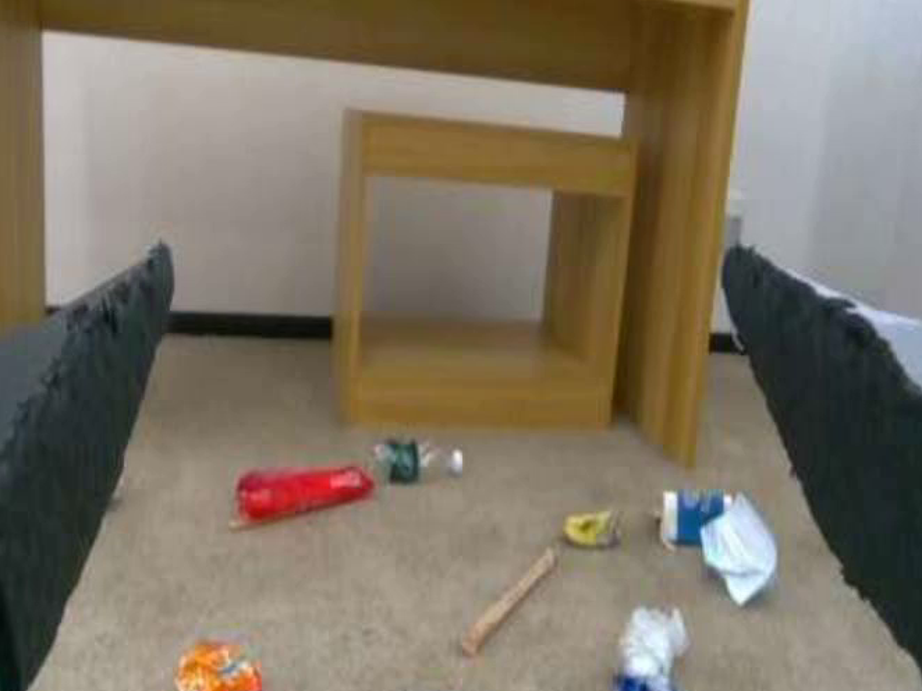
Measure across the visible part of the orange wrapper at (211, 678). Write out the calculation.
Real size ≈ 8.5 cm
Edges: (177, 678), (261, 678)
Apparent size = 261 - 177 = 84 px
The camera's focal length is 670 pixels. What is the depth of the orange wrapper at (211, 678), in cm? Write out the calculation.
Depth = focal length × real size / apparent size = 670 × 8.5 / 84 = 67.8 cm
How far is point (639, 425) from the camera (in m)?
1.469
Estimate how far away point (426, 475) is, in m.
1.176
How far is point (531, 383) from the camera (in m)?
1.411
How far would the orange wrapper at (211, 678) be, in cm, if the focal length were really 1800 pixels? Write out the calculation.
Depth = focal length × real size / apparent size = 1800 × 8.5 / 84 = 182.1 cm
